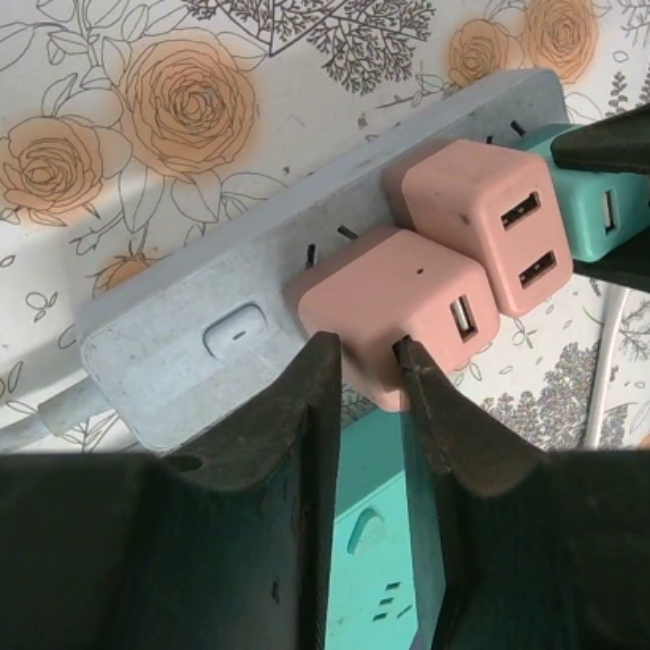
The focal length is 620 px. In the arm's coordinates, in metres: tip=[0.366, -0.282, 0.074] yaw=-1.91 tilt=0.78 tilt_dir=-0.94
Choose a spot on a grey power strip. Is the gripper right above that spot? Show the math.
Grey power strip: at (217, 305)
Spot straight below the gripper: (367, 349)
Error right in the image: about -0.025 m
Error up in the image: about 0.004 m
Image right, in the arm's axes = (cos(yaw), sin(yaw)) = (cos(-1.91), sin(-1.91)) = (-0.333, -0.943)
Image up, in the arm's axes = (-sin(yaw), cos(yaw)) = (0.943, -0.333)
Move = error right * image right + error up * image up = -0.025 * (-0.333, -0.943) + 0.004 * (0.943, -0.333) = (0.012, 0.022) m
Target = tip + move = (0.366, -0.282) + (0.012, 0.022) = (0.378, -0.260) m
Distance to move = sqrt(0.012^2 + 0.022^2) = 0.025 m
Lined up (within 0.02 m)? 0.025 >= 0.02, so no
